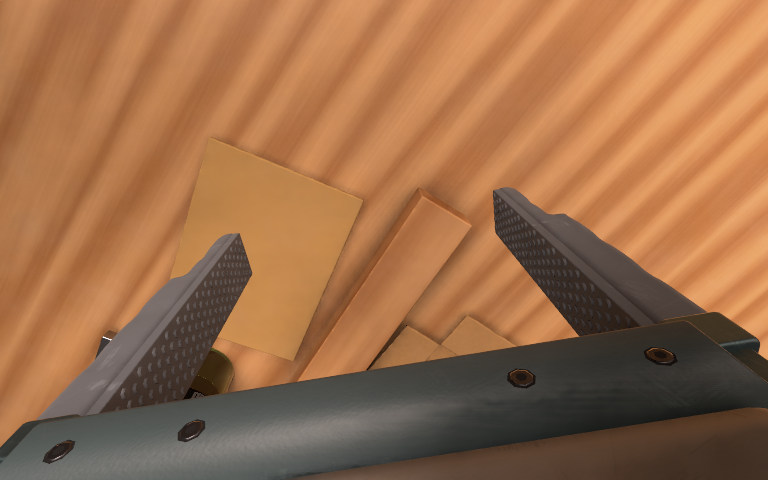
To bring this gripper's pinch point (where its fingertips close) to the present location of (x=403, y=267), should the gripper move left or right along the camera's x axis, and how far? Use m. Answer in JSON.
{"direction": "right", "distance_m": 0.027}

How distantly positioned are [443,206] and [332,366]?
0.22m

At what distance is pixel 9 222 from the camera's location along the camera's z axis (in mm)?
411

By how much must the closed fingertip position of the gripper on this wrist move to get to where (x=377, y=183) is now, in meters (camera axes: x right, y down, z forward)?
(0.001, -0.054, 0.202)

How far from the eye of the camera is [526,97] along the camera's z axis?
384mm

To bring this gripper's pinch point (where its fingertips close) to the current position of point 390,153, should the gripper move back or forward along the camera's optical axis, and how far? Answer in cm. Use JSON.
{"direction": "forward", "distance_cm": 19.1}

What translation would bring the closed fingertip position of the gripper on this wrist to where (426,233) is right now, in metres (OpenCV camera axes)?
(0.049, -0.003, 0.187)

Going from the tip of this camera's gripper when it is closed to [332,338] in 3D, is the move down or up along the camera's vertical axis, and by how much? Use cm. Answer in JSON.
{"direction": "down", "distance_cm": 11.1}

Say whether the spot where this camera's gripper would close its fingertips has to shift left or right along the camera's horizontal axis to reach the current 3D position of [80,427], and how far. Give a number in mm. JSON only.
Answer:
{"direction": "left", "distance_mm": 50}

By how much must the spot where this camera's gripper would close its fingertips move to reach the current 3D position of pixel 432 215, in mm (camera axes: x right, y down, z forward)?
(54, -20, 180)

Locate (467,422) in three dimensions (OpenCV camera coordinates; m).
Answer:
(0.013, 0.029, 0.063)

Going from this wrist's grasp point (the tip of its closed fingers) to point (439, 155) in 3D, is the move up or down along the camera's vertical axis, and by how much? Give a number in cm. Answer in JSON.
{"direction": "up", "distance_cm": 8.0}

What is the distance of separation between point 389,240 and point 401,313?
0.08 m

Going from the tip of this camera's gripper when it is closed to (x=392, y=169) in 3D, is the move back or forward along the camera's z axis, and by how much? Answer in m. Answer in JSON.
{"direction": "forward", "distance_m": 0.197}

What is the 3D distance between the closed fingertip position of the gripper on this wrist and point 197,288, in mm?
87

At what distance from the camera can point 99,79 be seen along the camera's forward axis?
364 mm

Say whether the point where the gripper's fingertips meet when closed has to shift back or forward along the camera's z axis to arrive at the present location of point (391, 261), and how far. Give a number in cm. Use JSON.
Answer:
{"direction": "forward", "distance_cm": 19.7}

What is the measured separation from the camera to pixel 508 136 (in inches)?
15.63

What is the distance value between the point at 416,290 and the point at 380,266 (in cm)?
4.7

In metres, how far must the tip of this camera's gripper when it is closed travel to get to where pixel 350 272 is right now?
0.24
